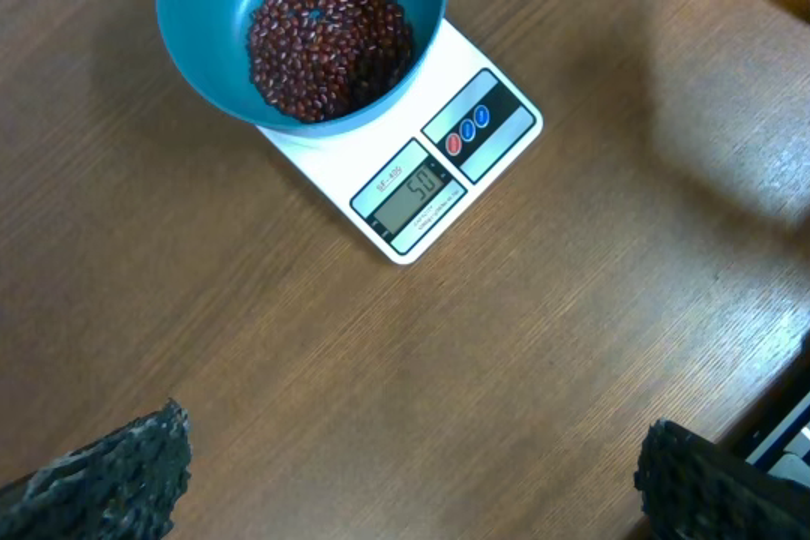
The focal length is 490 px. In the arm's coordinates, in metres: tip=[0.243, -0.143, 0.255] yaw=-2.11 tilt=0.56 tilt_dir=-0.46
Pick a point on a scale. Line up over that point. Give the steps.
Scale: pixel (402, 171)
Spot straight below the gripper: (437, 353)
Error right in the image ≈ -0.025 m
Error up in the image ≈ 0.130 m
Image right, in the arm's axes = (cos(yaw), sin(yaw)) = (cos(-2.11), sin(-2.11)) = (-0.513, -0.858)
Image up, in the arm's axes = (-sin(yaw), cos(yaw)) = (0.858, -0.513)
Move = error right × image right + error up × image up = -0.025 × (-0.513, -0.858) + 0.130 × (0.858, -0.513) = (0.124, -0.045) m
Goal = tip + move = (0.243, -0.143) + (0.124, -0.045) = (0.367, -0.188) m
Length of the move = √(0.124² + (-0.045)²) = 0.132 m
Lined up to begin with (within 0.02 m)? 0.132 ≥ 0.02, so no
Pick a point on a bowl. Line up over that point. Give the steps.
Bowl: pixel (203, 24)
Spot straight below the gripper: (437, 353)
Error right in the image ≈ -0.148 m
Error up in the image ≈ 0.207 m
Image right, in the arm's axes = (cos(yaw), sin(yaw)) = (cos(-2.11), sin(-2.11)) = (-0.513, -0.858)
Image up, in the arm's axes = (-sin(yaw), cos(yaw)) = (0.858, -0.513)
Move = error right × image right + error up × image up = -0.148 × (-0.513, -0.858) + 0.207 × (0.858, -0.513) = (0.254, 0.021) m
Goal = tip + move = (0.243, -0.143) + (0.254, 0.021) = (0.497, -0.122) m
Length of the move = √(0.254² + 0.021²) = 0.255 m
Lined up to begin with (within 0.02 m)? 0.255 ≥ 0.02, so no
